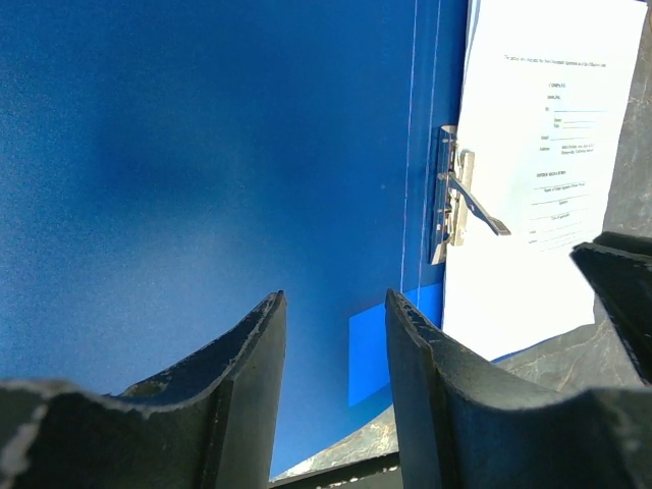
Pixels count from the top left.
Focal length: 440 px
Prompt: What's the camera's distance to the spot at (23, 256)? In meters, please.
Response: 0.198

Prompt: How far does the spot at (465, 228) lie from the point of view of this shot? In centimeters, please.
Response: 33.0

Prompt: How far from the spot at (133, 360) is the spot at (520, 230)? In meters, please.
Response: 0.304

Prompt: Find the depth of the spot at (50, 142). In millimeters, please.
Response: 190

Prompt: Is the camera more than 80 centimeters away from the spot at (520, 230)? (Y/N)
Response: N

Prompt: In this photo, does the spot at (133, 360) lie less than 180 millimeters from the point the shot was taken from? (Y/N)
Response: N

